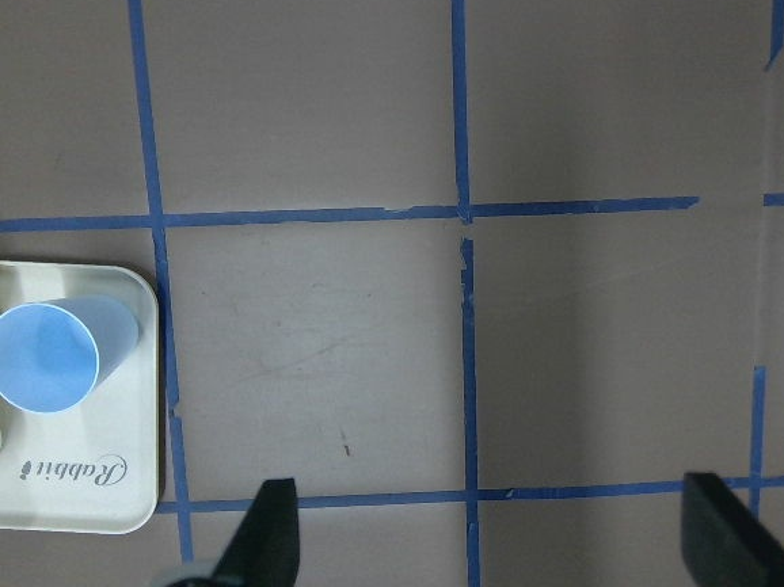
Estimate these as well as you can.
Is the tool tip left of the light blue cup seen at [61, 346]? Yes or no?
no
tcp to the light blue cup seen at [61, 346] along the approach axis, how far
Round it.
32 centimetres from the fingertips.
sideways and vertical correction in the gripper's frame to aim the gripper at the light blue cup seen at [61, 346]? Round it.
Go 31 centimetres left and 4 centimetres down.
